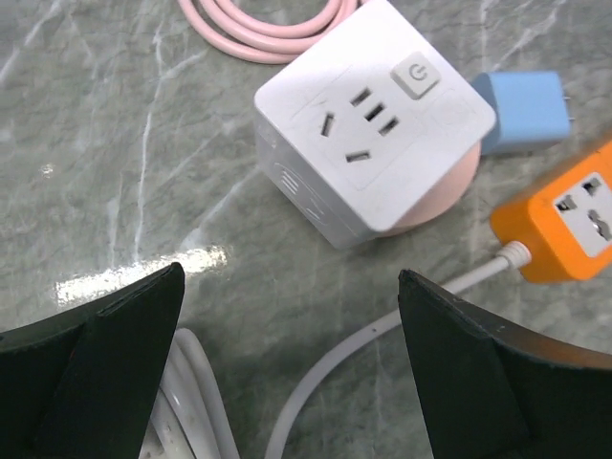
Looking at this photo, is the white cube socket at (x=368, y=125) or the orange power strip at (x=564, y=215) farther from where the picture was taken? The orange power strip
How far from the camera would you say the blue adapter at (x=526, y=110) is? ~20 cm
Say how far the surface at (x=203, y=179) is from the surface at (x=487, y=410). ~16 cm
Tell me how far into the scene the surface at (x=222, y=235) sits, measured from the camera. ~19 cm
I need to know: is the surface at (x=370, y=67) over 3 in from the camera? Yes
